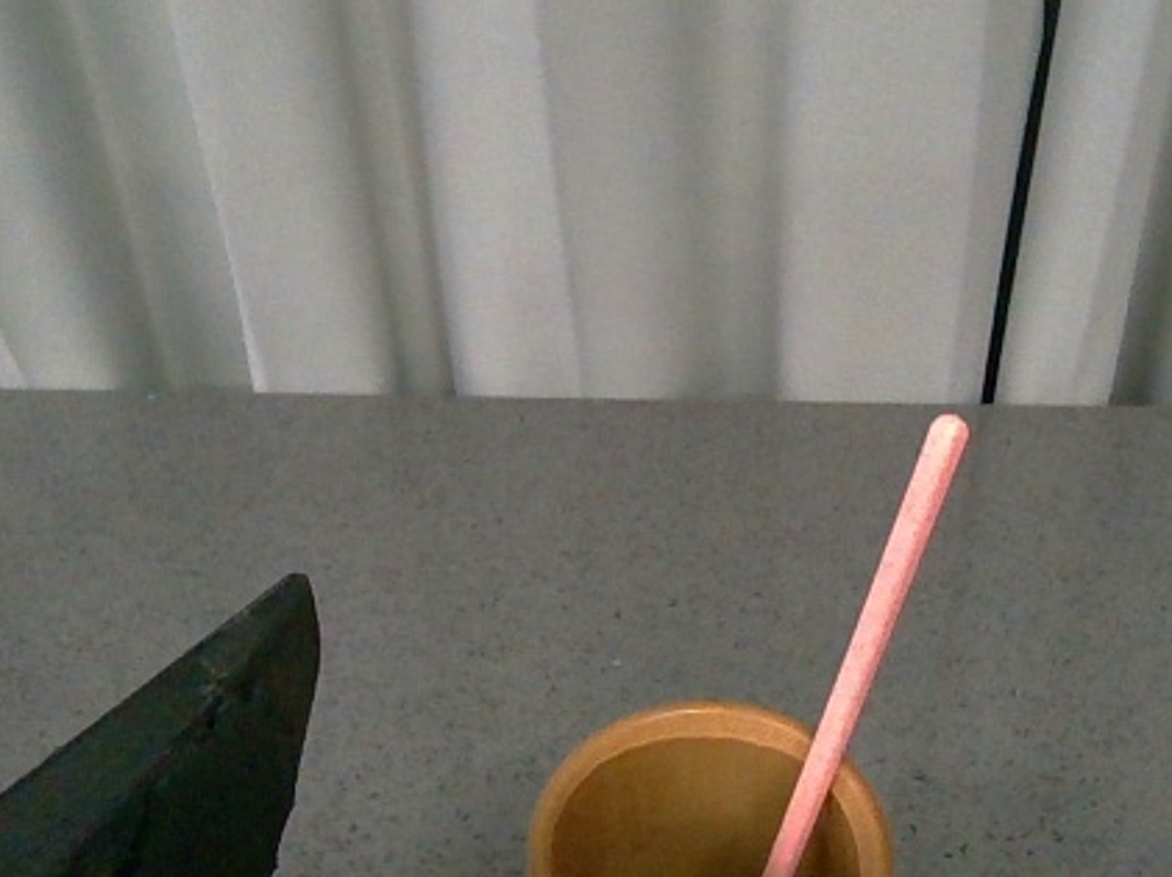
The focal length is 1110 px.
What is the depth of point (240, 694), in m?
0.083
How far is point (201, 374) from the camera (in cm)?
72.7
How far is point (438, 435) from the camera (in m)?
0.642
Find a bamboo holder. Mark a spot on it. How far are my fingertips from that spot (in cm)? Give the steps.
Where the fingertips would meet: at (747, 608), depth: about 10.0 cm
Bamboo holder: at (711, 858), depth: about 30.1 cm
Ahead = object depth - fingertip depth = 30.1 - 10.0 = 20.1 cm
Right of the fingertips: about 0.6 cm
Down from the fingertips: about 11.4 cm
Straight-line distance = sqrt(ahead^2 + right^2 + down^2) = sqrt(20.1^2 + 0.6^2 + 11.4^2) = 23.1 cm
